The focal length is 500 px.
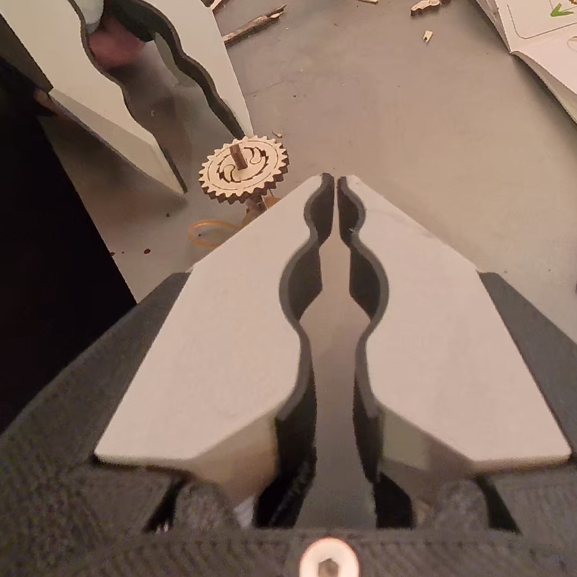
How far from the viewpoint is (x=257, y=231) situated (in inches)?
4.23

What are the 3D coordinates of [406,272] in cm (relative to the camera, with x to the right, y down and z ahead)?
(2.3, -0.4, 9.4)

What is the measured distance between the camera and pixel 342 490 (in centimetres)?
15.6

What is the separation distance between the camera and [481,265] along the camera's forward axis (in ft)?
0.580

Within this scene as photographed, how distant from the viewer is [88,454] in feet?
0.230

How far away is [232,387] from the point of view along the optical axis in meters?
0.076

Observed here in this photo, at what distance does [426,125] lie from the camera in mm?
215

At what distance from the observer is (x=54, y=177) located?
0.931 ft

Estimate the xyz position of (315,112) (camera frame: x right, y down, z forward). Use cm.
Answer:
(1.5, -8.9, 23.8)

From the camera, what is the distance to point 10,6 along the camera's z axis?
194 millimetres

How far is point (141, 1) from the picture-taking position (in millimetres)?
206

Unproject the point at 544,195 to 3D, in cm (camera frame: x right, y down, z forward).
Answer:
(10.2, -3.8, 18.3)
